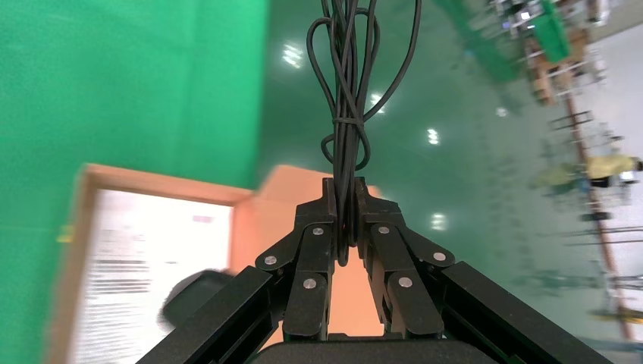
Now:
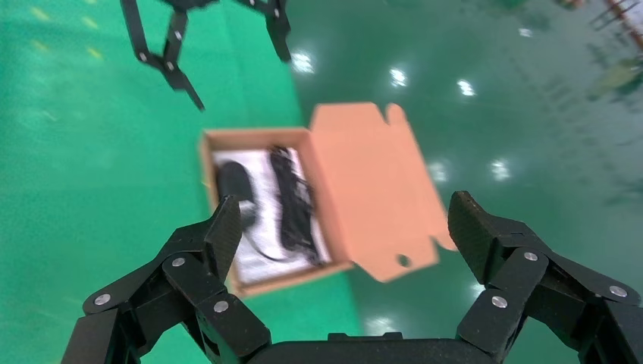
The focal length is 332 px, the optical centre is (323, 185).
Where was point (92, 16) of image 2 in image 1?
out of view
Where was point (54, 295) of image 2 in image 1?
out of view
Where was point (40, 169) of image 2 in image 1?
out of view
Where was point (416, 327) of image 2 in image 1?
out of view
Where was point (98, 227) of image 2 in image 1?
out of view
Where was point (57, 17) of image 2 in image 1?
out of view
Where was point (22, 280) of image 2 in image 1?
out of view
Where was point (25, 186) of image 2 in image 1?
out of view
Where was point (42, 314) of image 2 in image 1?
out of view
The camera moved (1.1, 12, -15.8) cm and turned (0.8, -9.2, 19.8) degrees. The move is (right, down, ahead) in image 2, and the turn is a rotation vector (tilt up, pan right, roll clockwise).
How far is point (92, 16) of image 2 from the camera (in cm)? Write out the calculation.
In image 1: out of view, so can't triangulate
Depth ≈ 53.6 cm
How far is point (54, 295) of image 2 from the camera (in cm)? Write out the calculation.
In image 1: out of view, so can't triangulate
Depth ≈ 37.0 cm
